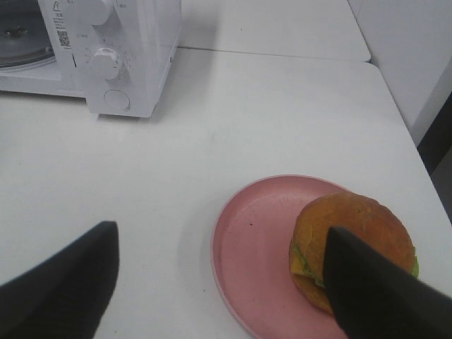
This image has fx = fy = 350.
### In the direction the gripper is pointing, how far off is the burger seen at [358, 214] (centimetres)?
Still 15.2 centimetres.

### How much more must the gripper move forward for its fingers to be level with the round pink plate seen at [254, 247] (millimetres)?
223 millimetres more.

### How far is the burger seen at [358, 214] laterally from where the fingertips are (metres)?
Roughly 0.112 metres to the right.

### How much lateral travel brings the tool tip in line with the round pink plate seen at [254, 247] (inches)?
Should be 1.4 inches to the right.

